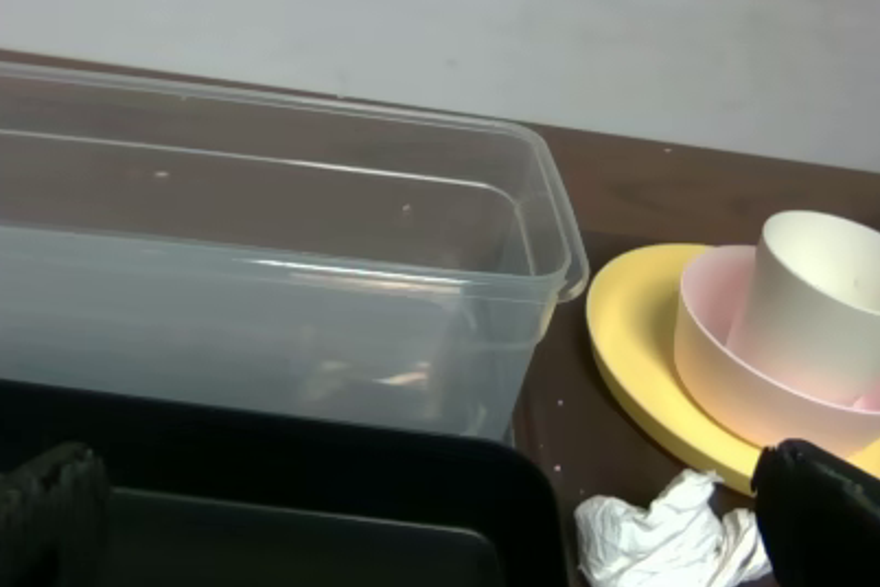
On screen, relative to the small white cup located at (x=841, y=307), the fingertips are lower.
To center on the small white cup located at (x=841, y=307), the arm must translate right.
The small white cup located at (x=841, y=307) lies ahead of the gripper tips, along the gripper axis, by 16.8 cm.
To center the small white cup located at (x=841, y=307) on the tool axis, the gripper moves 16.4 cm to the right and 7.9 cm down.
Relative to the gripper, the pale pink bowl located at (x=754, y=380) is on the right.
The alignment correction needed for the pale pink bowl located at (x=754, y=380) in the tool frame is 13.7 cm to the right and 11.7 cm down.
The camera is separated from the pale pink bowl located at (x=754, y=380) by 29.9 cm.
